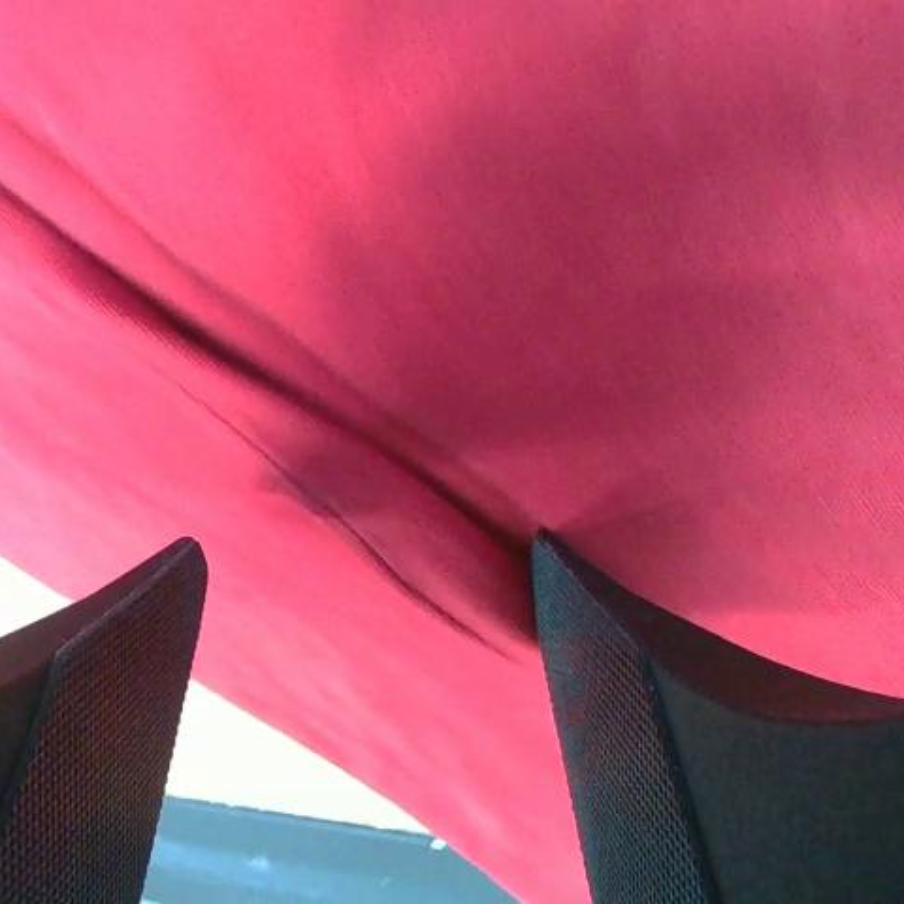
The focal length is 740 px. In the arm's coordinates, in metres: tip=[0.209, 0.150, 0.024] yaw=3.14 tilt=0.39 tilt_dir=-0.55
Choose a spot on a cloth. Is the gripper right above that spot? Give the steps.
Cloth: pixel (539, 189)
Where the gripper would land: (381, 518)
Gap right in the picture ≈ 0.026 m
Gap up in the picture ≈ 0.072 m
Picture right, in the arm's axes = (cos(yaw), sin(yaw)) = (cos(3.14), sin(3.14)) = (-1.000, 0.002)
Picture up, in the arm's axes = (-sin(yaw), cos(yaw)) = (-0.002, -1.000)
Move = gap right · picture right + gap up · picture up = 0.026 · (-1.000, 0.002) + 0.072 · (-0.002, -1.000) = (-0.026, -0.072) m
New position = tip + move = (0.209, 0.150) + (-0.026, -0.072) = (0.183, 0.078) m
Length of the move = √((-0.026)² + (-0.072)²) = 0.077 m
Lined up (within 0.02 m)? 0.077 ≥ 0.02, so no
